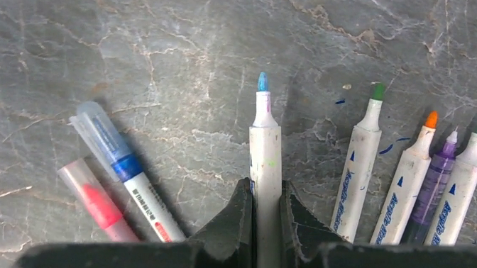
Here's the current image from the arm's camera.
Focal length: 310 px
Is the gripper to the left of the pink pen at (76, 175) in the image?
No
